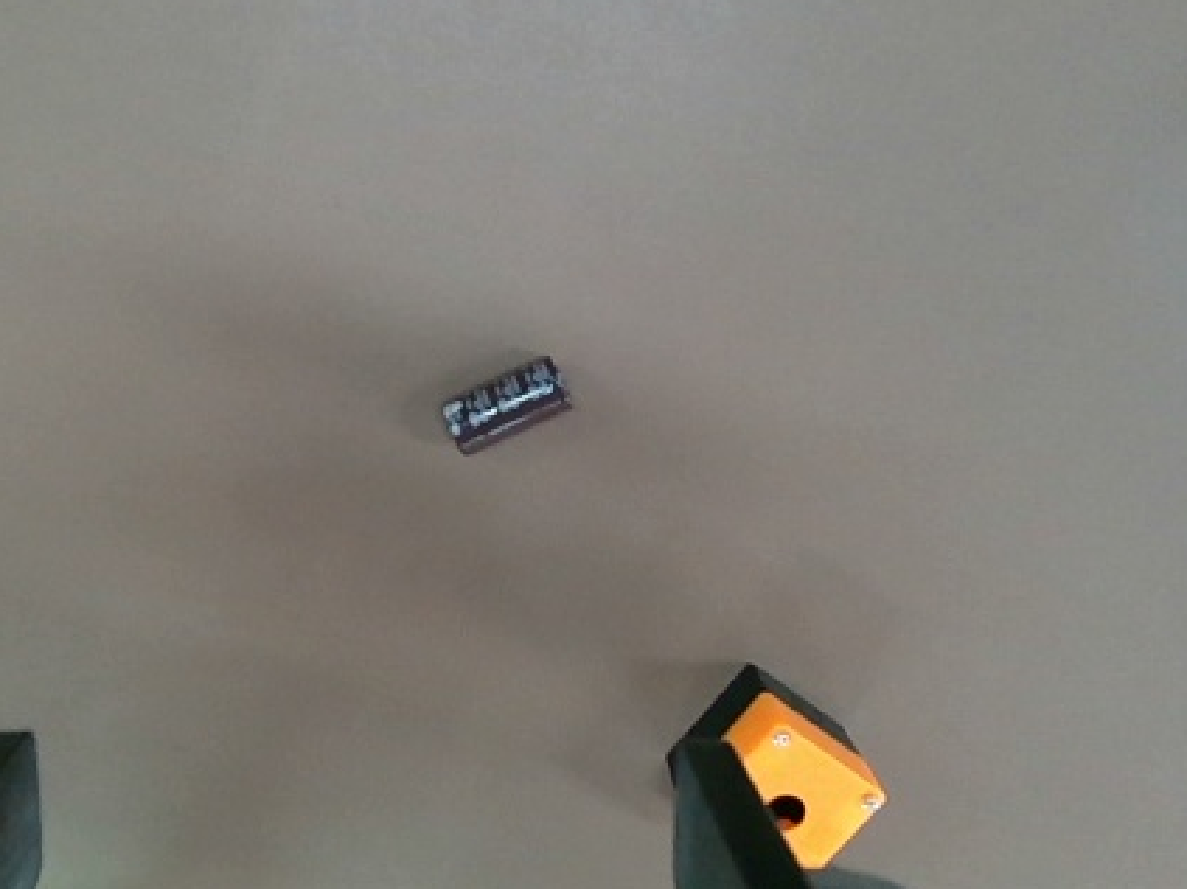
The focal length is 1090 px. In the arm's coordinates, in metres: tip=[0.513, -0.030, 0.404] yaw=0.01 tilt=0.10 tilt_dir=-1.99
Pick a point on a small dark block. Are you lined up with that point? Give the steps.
Small dark block: pixel (523, 396)
Where the gripper would land: (441, 328)
Gap right in the picture ≈ 0.042 m
Gap up in the picture ≈ -0.031 m
Picture right, in the arm's axes = (cos(yaw), sin(yaw)) = (cos(0.01), sin(0.01)) = (1.000, 0.010)
Picture up, in the arm's axes = (-sin(yaw), cos(yaw)) = (-0.010, 1.000)
Move = gap right * picture right + gap up * picture up = 0.042 * (1.000, 0.010) + (-0.031) * (-0.010, 1.000) = (0.042, -0.031) m
Target = tip + move = (0.513, -0.030) + (0.042, -0.031) = (0.555, -0.061) m
Distance to move = sqrt(0.042^2 + (-0.031)^2) = 0.052 m
Lined up (within 0.02 m)? 0.052 >= 0.02, so no
